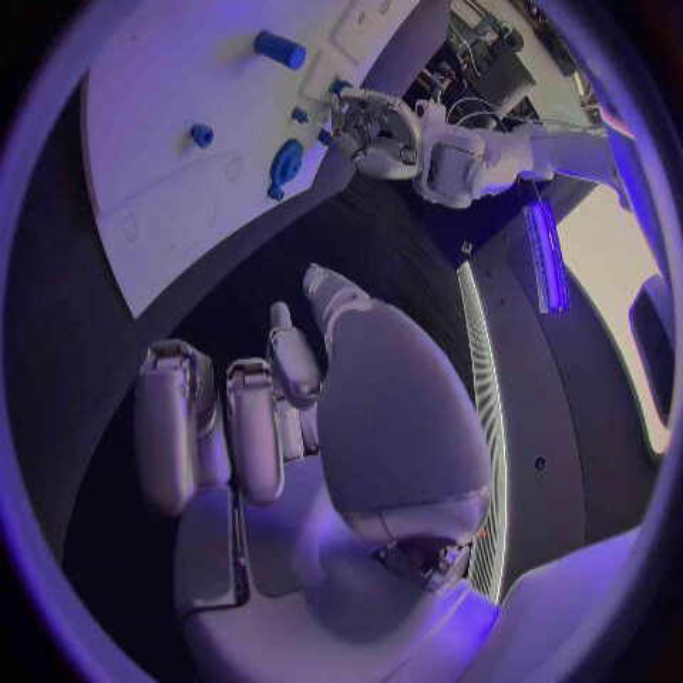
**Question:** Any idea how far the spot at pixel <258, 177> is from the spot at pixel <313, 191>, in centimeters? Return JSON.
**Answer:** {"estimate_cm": 27.9}

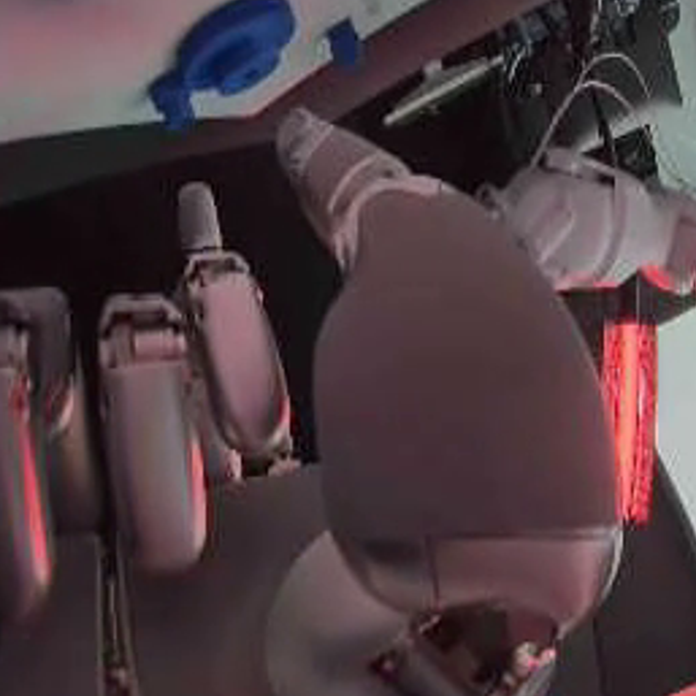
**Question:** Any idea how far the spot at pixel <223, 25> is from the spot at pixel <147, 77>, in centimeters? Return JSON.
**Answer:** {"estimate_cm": 4.8}

